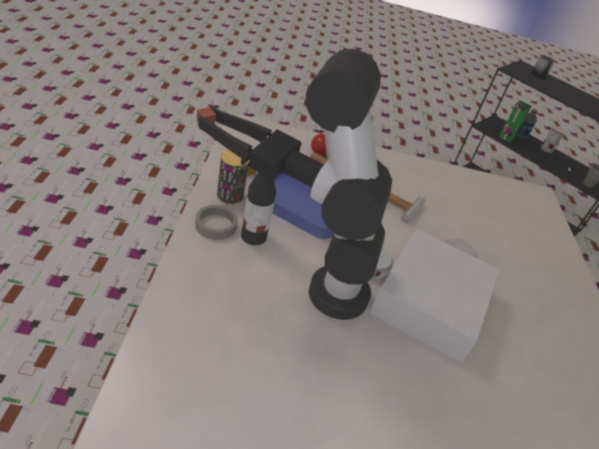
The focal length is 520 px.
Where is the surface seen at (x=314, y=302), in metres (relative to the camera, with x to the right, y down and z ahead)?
(0.031, 0.160, 1.060)

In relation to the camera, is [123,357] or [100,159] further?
[100,159]

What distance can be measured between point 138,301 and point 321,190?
3.924 ft

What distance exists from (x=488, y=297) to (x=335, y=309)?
329 millimetres

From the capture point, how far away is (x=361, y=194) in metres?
0.792

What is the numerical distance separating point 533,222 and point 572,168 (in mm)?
1278

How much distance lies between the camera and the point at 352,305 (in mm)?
1043

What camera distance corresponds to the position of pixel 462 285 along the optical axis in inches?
42.70

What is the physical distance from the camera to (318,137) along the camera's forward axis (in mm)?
1471

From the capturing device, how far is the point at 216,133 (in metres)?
0.903

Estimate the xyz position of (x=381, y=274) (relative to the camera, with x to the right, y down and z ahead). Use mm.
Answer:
(186, 113, 1150)

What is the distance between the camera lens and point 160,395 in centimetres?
86.1

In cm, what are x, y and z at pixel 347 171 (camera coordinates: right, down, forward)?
(7.6, -8.4, 81.7)

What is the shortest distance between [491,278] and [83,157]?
192.3cm

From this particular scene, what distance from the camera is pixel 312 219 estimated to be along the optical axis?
4.181 feet

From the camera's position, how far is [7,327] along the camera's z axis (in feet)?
5.449

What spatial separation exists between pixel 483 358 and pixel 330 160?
0.539 metres

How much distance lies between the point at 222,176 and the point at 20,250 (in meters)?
1.091

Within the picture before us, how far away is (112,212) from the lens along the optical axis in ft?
7.016
